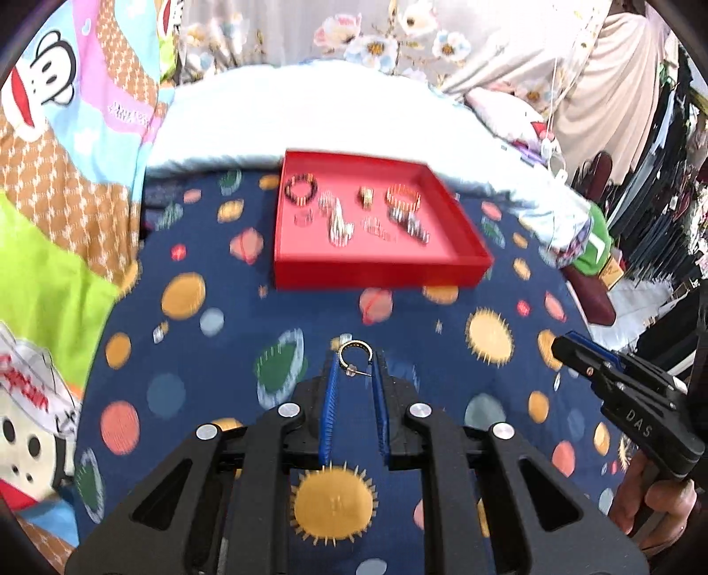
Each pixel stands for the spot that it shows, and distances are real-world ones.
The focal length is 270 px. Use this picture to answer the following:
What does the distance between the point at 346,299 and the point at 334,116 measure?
18.76 inches

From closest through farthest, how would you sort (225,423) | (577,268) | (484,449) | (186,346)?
(484,449)
(225,423)
(186,346)
(577,268)

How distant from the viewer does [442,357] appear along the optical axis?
25.9 centimetres

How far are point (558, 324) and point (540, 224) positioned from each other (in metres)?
0.35

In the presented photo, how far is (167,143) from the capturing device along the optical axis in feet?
1.18

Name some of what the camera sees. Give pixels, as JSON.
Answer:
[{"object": "hoop earring", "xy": [353, 352]}]

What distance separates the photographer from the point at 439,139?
0.59 metres

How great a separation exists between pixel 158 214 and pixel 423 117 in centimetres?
77.6

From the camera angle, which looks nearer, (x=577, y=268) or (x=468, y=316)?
(x=468, y=316)

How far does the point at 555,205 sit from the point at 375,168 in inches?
20.82

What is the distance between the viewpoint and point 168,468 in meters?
0.05

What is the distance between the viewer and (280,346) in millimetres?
236

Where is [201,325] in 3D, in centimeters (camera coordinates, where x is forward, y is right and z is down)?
(23.0, -14.7, 3.7)

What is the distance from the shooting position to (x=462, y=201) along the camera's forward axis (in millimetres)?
469

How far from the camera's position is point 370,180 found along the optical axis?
0.44 meters

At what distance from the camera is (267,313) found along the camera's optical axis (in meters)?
0.25

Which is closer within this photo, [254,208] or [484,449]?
[484,449]

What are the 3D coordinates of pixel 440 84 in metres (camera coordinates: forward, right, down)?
(0.934, 0.393, -0.919)
